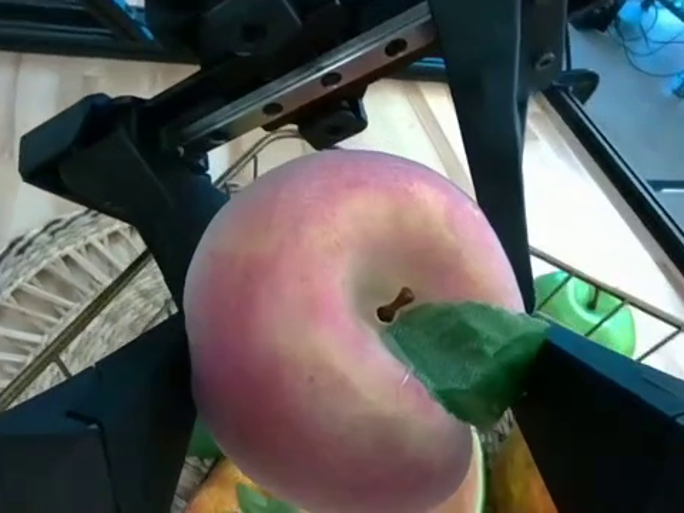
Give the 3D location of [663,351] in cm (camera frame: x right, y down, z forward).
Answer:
(27.4, 8.1, 40.9)

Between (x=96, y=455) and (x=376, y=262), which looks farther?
(x=376, y=262)

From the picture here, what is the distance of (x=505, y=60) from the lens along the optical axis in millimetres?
111

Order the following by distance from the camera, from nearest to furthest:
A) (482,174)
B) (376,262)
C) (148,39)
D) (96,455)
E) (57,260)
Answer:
(96,455), (376,262), (482,174), (57,260), (148,39)

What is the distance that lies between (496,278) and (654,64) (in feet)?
12.626

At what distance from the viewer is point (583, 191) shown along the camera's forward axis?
1.734ft

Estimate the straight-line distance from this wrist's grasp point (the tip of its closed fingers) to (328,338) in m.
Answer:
0.038

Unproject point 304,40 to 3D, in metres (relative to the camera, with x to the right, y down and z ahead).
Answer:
(-0.011, -0.061, 0.132)

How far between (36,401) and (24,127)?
1.356 feet

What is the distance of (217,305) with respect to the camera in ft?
0.256

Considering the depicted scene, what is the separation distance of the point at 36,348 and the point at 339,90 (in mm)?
252

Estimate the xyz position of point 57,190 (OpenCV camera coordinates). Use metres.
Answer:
(-0.094, -0.022, 0.150)

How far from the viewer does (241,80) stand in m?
0.141

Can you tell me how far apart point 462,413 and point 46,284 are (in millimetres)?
309

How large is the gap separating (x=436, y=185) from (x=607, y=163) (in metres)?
0.561

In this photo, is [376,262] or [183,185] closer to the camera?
[376,262]

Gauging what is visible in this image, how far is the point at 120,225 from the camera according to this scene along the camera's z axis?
1.114 ft

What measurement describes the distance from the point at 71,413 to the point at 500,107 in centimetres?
11.1

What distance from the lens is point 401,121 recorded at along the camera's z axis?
52.3cm

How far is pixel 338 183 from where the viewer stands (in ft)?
0.266

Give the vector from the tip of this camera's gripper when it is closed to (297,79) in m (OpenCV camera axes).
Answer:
(-0.018, -0.070, 0.026)

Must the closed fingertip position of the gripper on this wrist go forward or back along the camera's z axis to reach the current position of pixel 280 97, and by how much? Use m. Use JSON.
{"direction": "forward", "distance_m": 0.028}

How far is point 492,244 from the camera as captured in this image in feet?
0.290

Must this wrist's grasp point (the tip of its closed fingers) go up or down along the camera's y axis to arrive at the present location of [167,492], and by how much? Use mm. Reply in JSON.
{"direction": "down", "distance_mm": 23}

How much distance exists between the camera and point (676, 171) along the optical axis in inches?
92.86

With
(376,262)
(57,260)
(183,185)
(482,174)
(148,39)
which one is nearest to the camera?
(376,262)

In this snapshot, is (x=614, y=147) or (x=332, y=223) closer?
(x=332, y=223)
